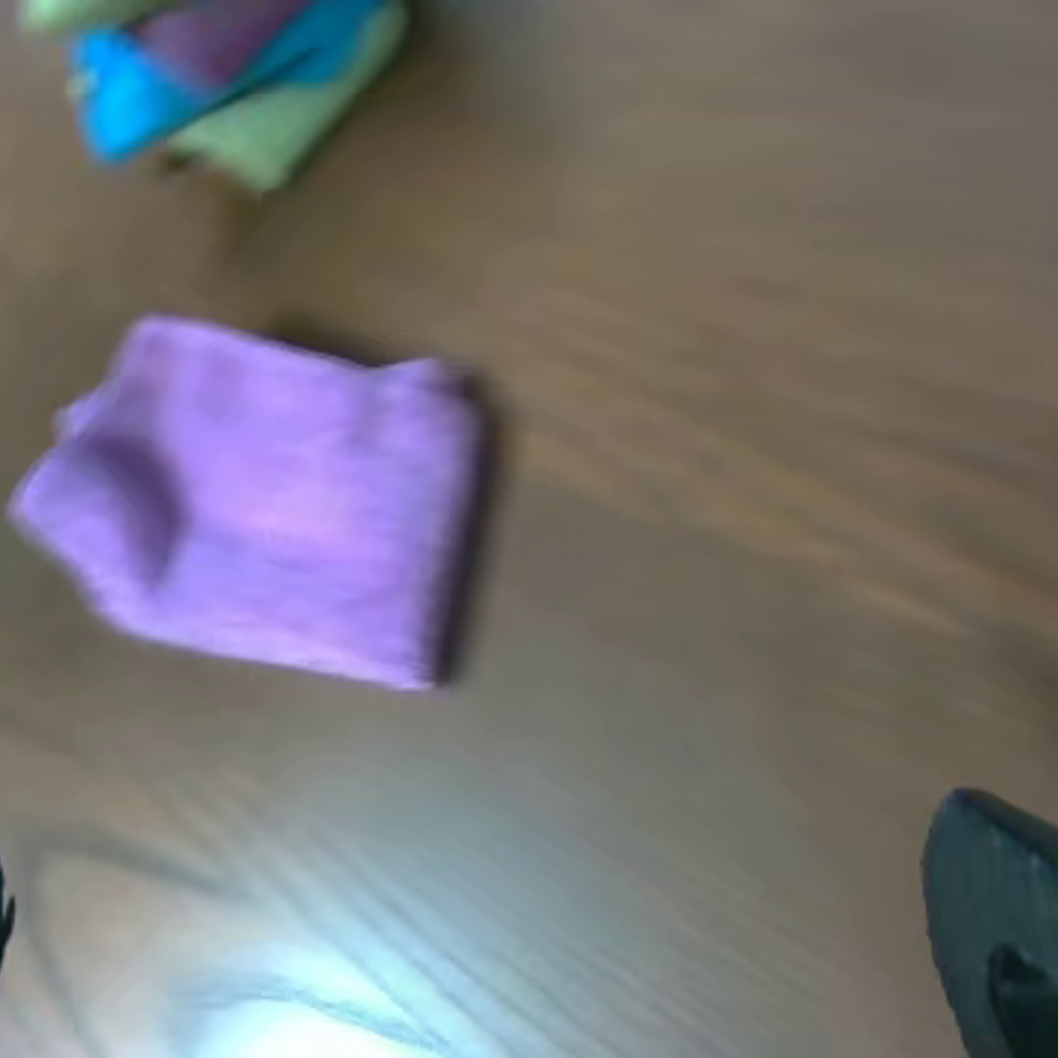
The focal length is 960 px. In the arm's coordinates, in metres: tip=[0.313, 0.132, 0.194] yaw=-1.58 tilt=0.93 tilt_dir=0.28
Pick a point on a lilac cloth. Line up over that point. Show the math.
Lilac cloth: at (245, 498)
Spot straight below the gripper: (703, 946)
Error right in the image ≈ -0.135 m
Error up in the image ≈ 0.145 m
Image right, in the arm's axes = (cos(yaw), sin(yaw)) = (cos(-1.58), sin(-1.58)) = (-0.009, -1.000)
Image up, in the arm's axes = (-sin(yaw), cos(yaw)) = (1.000, -0.009)
Move = error right × image right + error up × image up = -0.135 × (-0.009, -1.000) + 0.145 × (1.000, -0.009) = (0.146, 0.134) m
Target = tip + move = (0.313, 0.132) + (0.146, 0.134) = (0.459, 0.266) m
Distance to move = √(0.146² + 0.134²) = 0.198 m
Lined up before moving (within 0.02 m)? 0.198 ≥ 0.02, so no
